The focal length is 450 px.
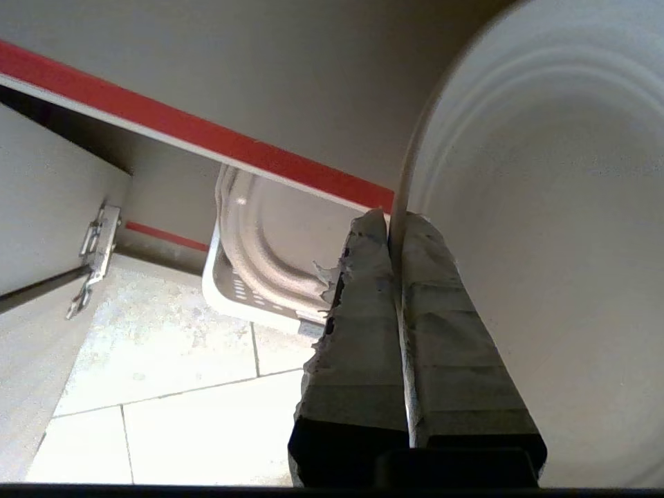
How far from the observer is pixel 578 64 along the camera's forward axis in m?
0.162

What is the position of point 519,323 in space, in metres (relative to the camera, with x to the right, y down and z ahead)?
(0.073, 0.029, 0.170)

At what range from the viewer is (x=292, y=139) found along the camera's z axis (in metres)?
0.153

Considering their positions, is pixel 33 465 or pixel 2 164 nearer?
pixel 2 164

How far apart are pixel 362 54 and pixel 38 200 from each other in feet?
0.697

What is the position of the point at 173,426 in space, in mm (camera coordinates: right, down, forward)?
(-215, 243, 618)

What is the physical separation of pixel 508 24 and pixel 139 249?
44.7 cm

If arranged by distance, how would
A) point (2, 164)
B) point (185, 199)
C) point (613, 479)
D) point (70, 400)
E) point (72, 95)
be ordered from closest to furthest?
point (72, 95), point (613, 479), point (2, 164), point (185, 199), point (70, 400)

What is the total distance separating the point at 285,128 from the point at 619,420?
0.565 feet

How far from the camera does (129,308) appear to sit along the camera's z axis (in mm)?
594

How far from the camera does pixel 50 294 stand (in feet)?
1.084

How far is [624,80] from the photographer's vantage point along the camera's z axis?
6.58 inches

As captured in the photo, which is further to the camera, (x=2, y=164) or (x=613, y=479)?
(x=2, y=164)

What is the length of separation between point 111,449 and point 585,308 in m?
0.627

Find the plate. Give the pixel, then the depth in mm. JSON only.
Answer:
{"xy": [595, 236], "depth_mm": 176}

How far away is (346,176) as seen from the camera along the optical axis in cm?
15.9

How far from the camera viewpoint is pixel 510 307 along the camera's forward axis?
0.555 ft

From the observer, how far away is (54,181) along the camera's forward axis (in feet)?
0.915
